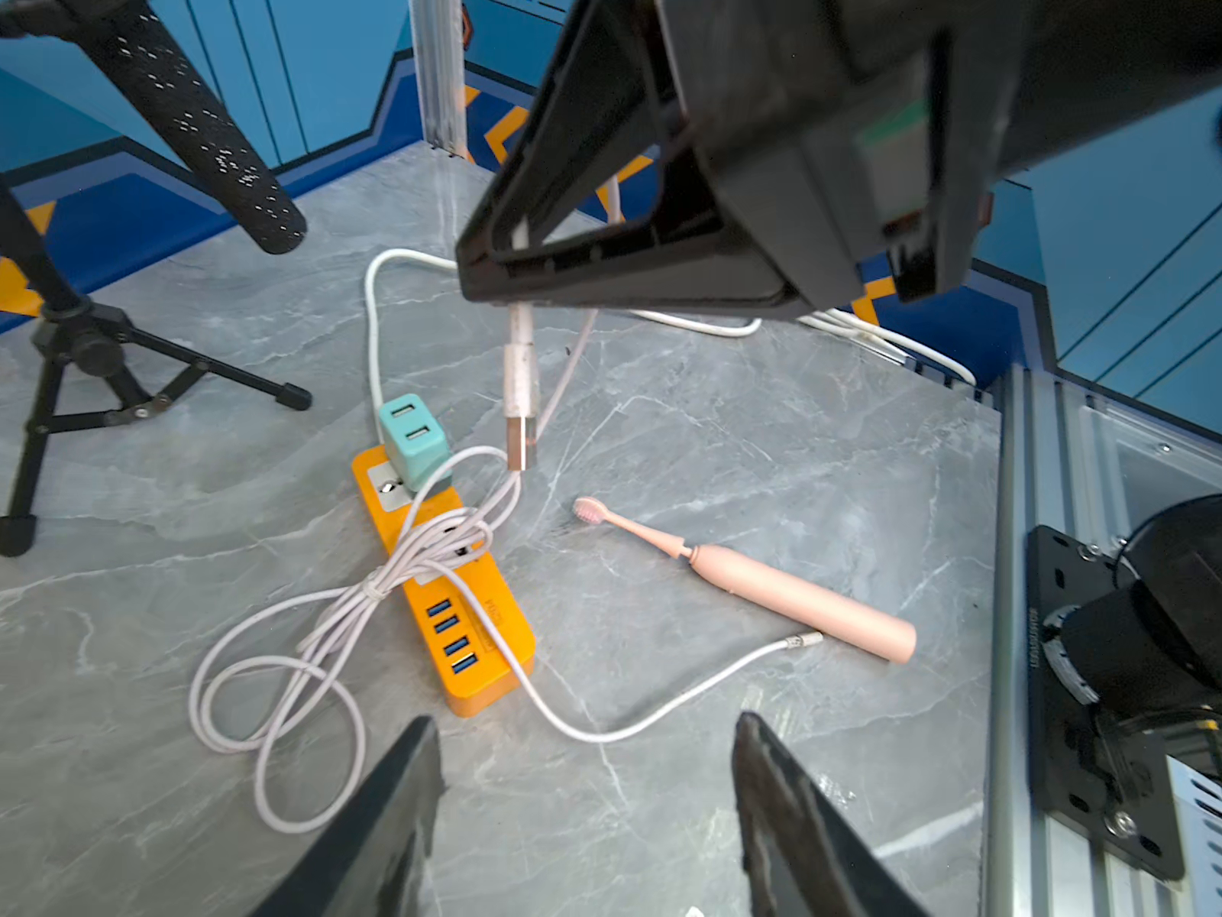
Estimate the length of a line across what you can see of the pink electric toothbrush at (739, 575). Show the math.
Real size ≈ 21.9 cm
Endpoints: (574, 508), (914, 647)
Size in the image = sqrt((914 - 574)^2 + (647 - 508)^2) = 367 px
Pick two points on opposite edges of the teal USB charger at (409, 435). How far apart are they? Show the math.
Real size ≈ 4.5 cm
Endpoints: (388, 402), (433, 471)
Size in the image = sqrt((433 - 388)^2 + (471 - 402)^2) = 82 px
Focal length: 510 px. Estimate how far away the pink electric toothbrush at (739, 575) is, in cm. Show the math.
Distance from the camera = focal length * real size / size in the image = 510 * 21.9 / 367 = 30.4 cm
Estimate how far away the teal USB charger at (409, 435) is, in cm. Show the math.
Distance from the camera = focal length * real size / size in the image = 510 * 4.5 / 82 = 28.0 cm
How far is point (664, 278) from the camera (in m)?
0.089
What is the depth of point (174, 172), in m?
0.463
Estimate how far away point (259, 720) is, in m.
0.258
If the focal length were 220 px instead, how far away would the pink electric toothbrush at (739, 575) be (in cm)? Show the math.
Distance from the camera = focal length * real size / size in the image = 220 * 21.9 / 367 = 13.1 cm
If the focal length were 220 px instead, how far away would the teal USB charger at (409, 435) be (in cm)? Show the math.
Distance from the camera = focal length * real size / size in the image = 220 * 4.5 / 82 = 12.1 cm
